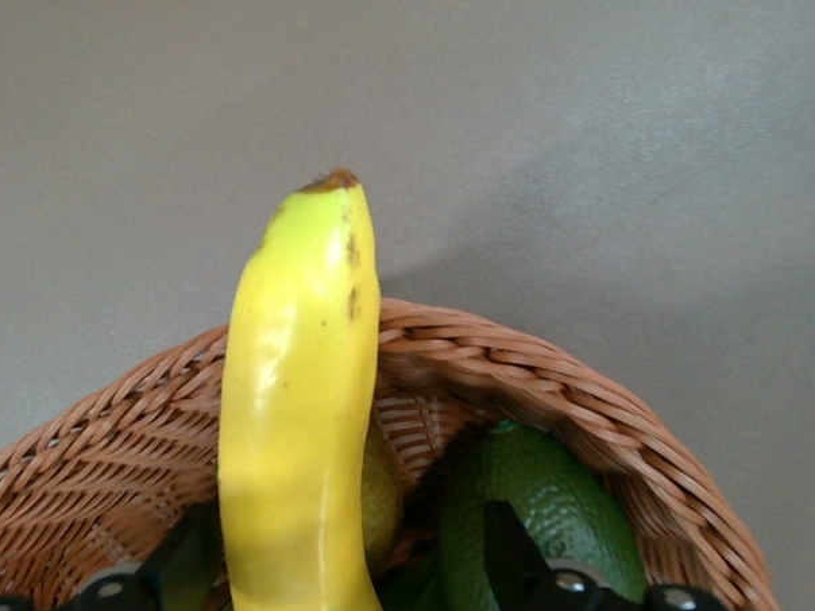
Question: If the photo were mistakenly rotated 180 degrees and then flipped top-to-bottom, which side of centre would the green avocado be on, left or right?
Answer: left

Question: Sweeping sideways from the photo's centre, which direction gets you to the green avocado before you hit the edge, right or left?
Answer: right

